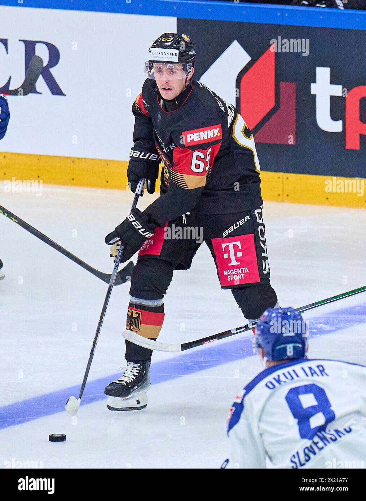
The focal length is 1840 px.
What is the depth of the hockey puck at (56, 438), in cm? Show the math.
Edges: (48, 438), (66, 438)
Real size ≈ 5.5 cm
Size in pixels = 66 − 48 = 18 px
Depth = focal length × real size / size in pixels = 1840 × 5.5 / 18 = 562.2 cm
